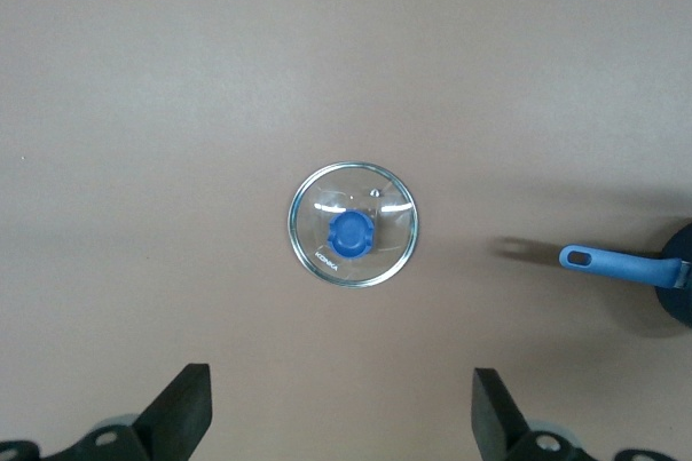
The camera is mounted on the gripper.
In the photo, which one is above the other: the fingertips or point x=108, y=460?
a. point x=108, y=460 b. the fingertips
b.
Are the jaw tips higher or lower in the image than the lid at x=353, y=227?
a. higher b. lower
b.
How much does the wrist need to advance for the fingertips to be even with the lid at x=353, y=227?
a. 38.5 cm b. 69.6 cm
a.
